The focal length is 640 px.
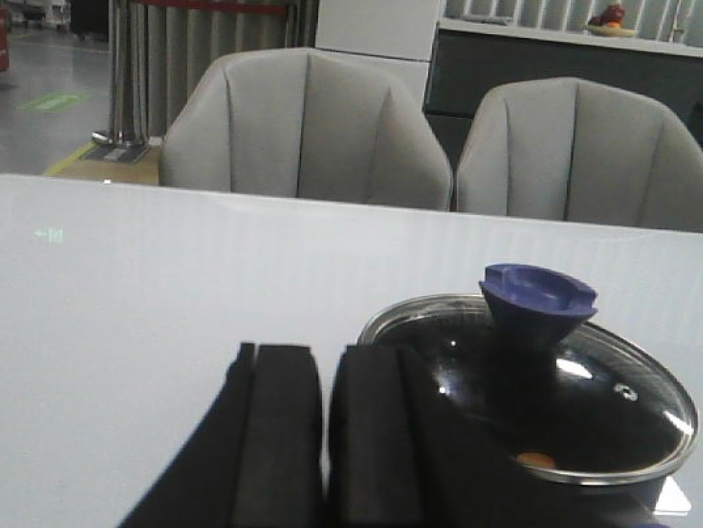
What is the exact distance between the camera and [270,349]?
11.1 centimetres

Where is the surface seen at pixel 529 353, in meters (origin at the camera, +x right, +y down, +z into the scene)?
(0.091, 0.046, 0.339)

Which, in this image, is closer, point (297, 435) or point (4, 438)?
point (297, 435)

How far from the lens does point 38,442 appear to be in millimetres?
392

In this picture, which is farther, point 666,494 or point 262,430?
point 666,494

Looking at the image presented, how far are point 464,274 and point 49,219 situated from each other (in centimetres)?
46.1

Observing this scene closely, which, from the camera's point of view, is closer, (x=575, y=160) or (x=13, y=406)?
(x=13, y=406)

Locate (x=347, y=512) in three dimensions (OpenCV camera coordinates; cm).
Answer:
(-0.1, 3.1, 8.1)

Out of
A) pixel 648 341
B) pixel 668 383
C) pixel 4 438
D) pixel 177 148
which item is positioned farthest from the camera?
pixel 177 148

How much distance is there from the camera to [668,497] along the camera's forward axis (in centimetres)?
41.7

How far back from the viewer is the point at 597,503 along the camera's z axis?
11.10 inches

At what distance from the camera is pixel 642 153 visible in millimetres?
1176

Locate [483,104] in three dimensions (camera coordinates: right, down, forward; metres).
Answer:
(0.240, -0.291, 1.177)

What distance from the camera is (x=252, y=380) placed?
0.103 meters

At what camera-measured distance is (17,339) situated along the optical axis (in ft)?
1.604

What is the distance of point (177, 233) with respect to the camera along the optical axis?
719mm

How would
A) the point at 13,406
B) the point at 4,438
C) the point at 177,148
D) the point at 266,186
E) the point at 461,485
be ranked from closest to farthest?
the point at 461,485 < the point at 4,438 < the point at 13,406 < the point at 177,148 < the point at 266,186

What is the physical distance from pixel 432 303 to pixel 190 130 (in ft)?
2.356

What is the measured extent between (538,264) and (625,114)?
0.566m

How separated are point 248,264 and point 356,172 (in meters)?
0.505

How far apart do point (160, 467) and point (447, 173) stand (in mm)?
790

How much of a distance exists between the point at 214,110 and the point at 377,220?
0.390 metres

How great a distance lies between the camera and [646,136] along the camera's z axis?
117.4 centimetres
